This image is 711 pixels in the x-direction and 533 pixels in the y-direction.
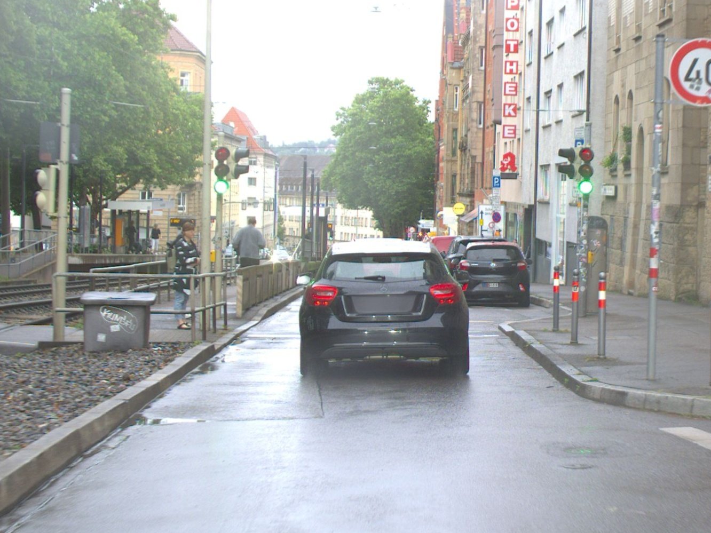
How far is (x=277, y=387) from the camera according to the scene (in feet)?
60.3

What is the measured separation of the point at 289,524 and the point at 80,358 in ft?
41.0

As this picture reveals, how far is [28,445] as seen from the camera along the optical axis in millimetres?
12866

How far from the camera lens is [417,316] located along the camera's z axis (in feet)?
59.6

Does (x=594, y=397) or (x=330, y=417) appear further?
(x=594, y=397)

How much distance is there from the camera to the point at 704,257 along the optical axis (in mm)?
38081

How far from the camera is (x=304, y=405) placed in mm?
16384

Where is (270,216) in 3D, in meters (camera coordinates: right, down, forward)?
(-1.99, -1.16, 42.83)

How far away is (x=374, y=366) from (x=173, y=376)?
205cm

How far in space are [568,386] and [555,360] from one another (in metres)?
2.37

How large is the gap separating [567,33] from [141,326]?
49783 millimetres

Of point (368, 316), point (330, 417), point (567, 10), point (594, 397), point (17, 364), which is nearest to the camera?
point (330, 417)

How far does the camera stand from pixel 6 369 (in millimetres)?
20378

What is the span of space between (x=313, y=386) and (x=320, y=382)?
80mm

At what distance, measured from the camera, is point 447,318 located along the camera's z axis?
18.3 meters

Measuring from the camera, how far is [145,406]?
49.0 feet

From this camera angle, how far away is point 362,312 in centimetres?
1818

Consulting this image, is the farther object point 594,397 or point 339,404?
point 339,404

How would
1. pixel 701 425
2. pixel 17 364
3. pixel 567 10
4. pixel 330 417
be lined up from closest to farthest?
1. pixel 701 425
2. pixel 330 417
3. pixel 17 364
4. pixel 567 10

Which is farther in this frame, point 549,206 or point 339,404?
point 549,206

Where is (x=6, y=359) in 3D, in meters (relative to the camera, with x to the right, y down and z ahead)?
(-4.22, 1.12, 22.23)

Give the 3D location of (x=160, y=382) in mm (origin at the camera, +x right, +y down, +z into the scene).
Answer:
(-1925, 1133, 18102)

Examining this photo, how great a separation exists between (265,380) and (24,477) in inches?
332
